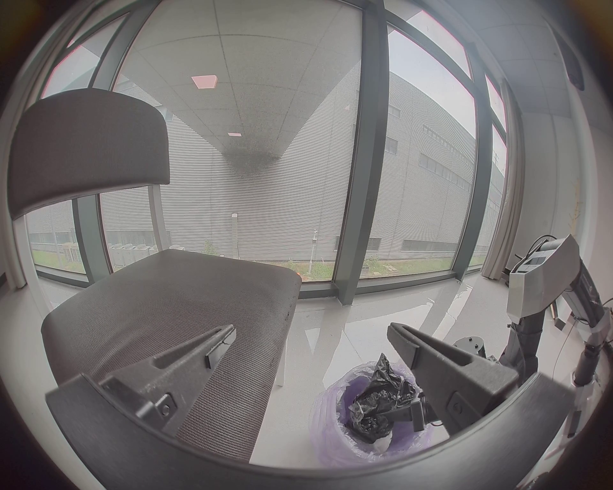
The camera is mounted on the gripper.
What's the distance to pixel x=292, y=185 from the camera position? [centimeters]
76.2 centimeters
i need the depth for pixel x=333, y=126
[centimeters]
70.0 centimeters
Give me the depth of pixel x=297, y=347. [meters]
0.622 meters
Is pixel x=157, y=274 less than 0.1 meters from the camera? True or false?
false
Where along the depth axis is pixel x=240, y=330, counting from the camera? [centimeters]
17.6 centimeters
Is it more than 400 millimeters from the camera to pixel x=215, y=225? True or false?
true
